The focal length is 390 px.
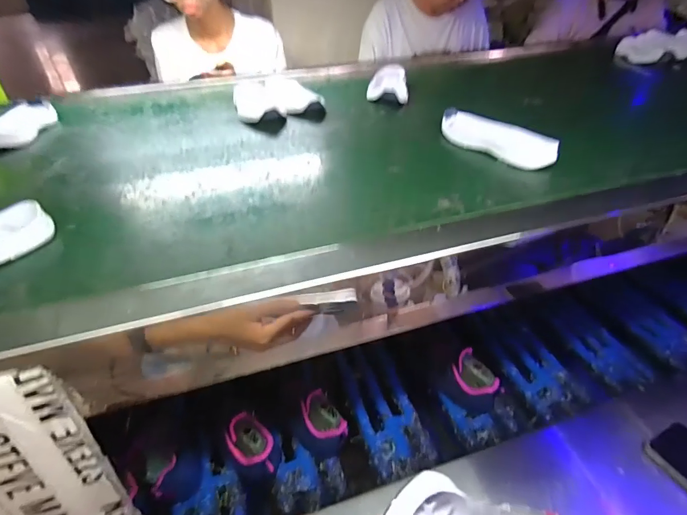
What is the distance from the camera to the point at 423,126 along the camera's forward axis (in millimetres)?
605

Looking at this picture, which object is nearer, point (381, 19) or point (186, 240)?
point (186, 240)

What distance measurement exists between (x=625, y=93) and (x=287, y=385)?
117.5cm

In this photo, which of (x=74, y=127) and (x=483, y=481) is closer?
(x=483, y=481)

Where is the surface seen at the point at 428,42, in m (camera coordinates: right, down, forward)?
(0.319, -0.812, 1.454)

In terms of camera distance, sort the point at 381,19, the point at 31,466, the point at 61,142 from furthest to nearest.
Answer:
the point at 381,19 > the point at 61,142 > the point at 31,466

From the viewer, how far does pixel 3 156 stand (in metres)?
0.606

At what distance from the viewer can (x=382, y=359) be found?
28.41 inches

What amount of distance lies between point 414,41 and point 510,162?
1176 mm

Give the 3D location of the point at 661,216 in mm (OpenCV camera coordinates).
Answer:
(1185, -152, 1437)

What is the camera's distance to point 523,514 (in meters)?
0.470

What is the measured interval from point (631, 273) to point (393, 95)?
61.6 centimetres

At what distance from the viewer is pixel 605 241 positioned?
1.197 metres

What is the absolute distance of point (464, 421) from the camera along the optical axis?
0.610 m

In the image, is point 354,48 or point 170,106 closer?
point 170,106

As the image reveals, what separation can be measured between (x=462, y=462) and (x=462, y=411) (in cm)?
10.4

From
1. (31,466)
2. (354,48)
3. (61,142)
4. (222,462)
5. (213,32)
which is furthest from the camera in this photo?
(354,48)

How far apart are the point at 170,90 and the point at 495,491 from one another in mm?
903

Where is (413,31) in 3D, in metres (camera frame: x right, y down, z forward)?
(0.260, -0.835, 1.424)

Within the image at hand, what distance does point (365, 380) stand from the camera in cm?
68.3

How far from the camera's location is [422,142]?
1.790 feet

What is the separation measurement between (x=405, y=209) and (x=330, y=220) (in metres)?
0.081

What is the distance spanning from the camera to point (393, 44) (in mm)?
1436
